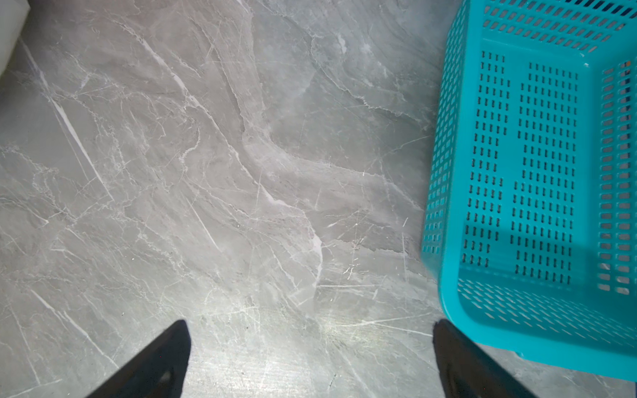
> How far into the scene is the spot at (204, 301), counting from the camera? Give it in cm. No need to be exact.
26 cm
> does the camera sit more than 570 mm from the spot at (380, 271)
no
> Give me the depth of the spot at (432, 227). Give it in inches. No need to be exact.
10 in
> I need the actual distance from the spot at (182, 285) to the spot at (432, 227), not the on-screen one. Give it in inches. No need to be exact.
11 in
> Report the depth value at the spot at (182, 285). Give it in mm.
262 mm
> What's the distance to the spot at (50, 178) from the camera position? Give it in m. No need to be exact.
0.26 m
